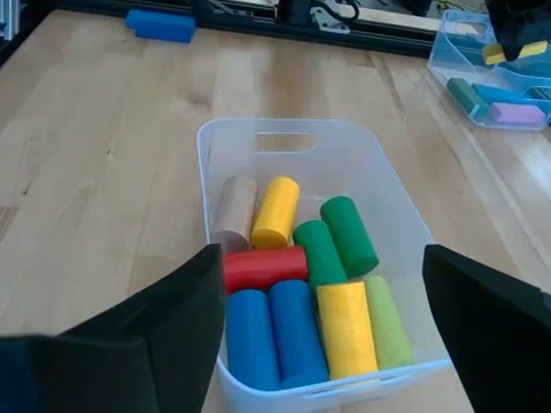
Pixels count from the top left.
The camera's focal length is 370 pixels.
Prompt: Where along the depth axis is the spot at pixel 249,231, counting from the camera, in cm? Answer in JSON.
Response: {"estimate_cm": 28.1}

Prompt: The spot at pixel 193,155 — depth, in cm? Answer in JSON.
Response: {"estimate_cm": 36.8}

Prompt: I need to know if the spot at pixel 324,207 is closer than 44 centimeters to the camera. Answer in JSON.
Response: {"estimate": true}

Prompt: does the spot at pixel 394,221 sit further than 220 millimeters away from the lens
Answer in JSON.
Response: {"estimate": true}

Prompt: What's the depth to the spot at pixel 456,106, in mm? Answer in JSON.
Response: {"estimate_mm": 516}

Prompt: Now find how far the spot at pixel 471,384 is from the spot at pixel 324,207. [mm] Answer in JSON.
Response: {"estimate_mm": 236}

